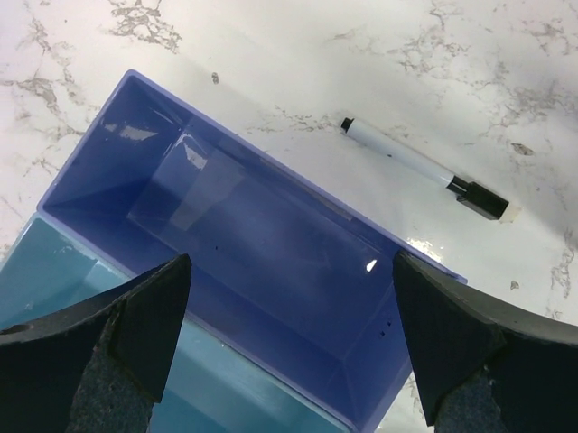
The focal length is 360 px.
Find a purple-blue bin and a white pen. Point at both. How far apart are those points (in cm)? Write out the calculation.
Purple-blue bin: pixel (292, 286), depth ≈ 21.1 cm
White pen: pixel (472, 194), depth ≈ 19.9 cm
Difference in the image plane ≈ 11.6 cm
Depth difference = 21.1 - 19.9 = 1.2 cm
Distance = √(difference in the image plane² + depth difference²) = √(11.6² + 1.2²) = 11.7 cm
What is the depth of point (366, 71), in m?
0.22
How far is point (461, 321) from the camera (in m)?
0.09
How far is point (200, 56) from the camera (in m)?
0.23
